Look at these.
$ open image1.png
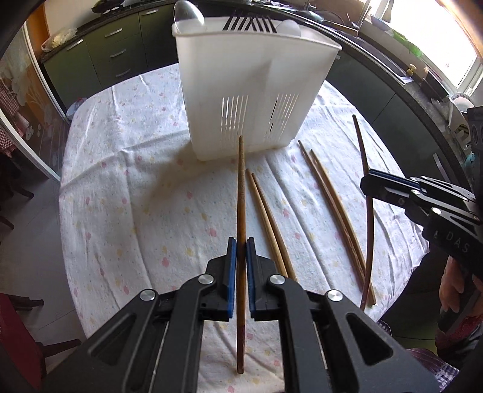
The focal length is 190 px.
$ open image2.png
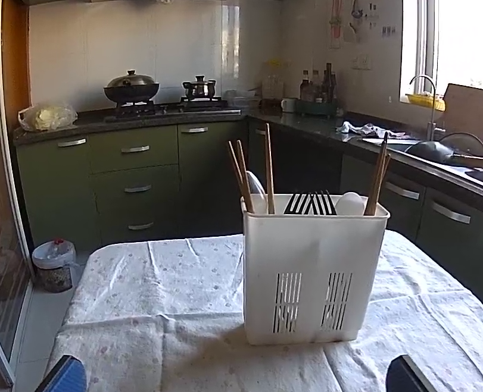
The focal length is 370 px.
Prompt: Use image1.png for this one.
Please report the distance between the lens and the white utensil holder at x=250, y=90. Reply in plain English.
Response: Relative to the camera, the white utensil holder at x=250, y=90 sits at a depth of 0.140 m.

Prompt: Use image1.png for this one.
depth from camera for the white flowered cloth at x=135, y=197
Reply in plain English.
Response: Seen from the camera, the white flowered cloth at x=135, y=197 lies at a depth of 0.197 m.

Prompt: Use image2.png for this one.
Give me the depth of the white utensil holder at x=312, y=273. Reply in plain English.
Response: Seen from the camera, the white utensil holder at x=312, y=273 lies at a depth of 0.350 m.

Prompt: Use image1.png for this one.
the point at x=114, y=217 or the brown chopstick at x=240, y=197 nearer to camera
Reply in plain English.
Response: Comparing how far the point at x=114, y=217 and the brown chopstick at x=240, y=197 are from the camera, the nearer is the brown chopstick at x=240, y=197.

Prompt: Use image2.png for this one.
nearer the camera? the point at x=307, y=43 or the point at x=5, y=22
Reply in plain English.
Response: From the camera's viewpoint, the closer of the point at x=307, y=43 and the point at x=5, y=22 is the point at x=5, y=22.

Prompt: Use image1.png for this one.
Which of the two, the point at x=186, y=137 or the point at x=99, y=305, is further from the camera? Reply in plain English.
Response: Checking the point at x=186, y=137 against the point at x=99, y=305, the farther from the camera turns out to be the point at x=186, y=137.

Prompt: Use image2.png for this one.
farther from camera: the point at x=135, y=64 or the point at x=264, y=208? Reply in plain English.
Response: Comparing how far the point at x=135, y=64 and the point at x=264, y=208 are from the camera, the farther is the point at x=135, y=64.

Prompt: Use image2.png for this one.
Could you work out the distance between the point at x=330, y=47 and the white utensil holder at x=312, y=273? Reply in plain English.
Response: The distance from the point at x=330, y=47 to the white utensil holder at x=312, y=273 is 2.042 m.

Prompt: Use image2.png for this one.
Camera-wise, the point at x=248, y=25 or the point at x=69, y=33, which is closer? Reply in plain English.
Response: The point at x=248, y=25 and the point at x=69, y=33 differ in depth, and the closer of them is the point at x=69, y=33.

